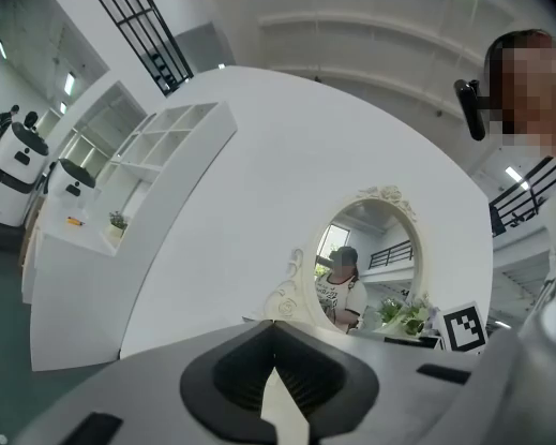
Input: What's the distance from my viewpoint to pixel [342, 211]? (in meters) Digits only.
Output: 0.676
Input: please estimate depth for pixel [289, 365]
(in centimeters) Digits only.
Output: 7.7
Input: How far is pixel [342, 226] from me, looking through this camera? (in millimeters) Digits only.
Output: 714
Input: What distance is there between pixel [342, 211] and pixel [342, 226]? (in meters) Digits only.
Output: 0.078
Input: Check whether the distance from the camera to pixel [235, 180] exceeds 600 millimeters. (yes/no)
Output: yes
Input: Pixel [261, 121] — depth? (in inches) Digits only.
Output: 45.6
